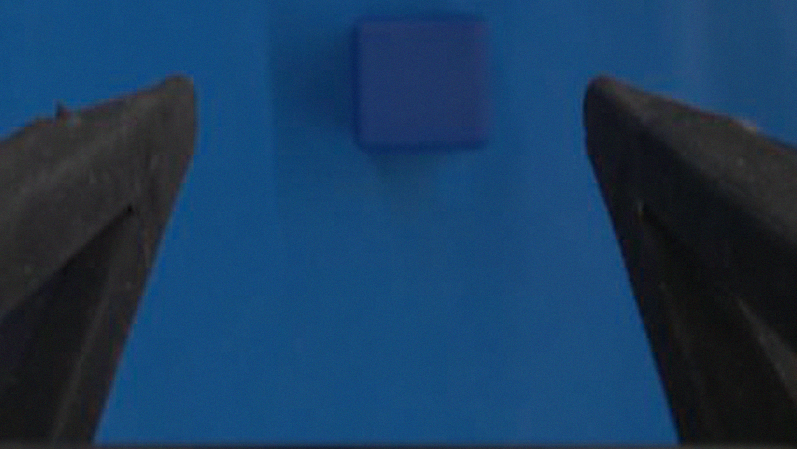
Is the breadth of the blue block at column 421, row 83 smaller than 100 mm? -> Yes
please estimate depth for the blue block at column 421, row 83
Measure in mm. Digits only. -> 335
